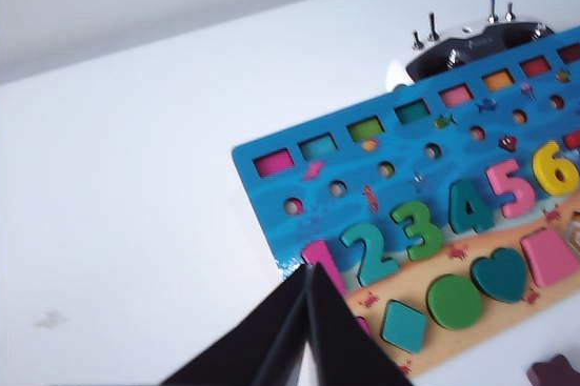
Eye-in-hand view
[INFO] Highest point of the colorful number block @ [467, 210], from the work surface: 3.4 centimeters
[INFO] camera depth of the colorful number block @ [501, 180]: 35.5 centimeters
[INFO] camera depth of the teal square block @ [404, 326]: 31.3 centimeters
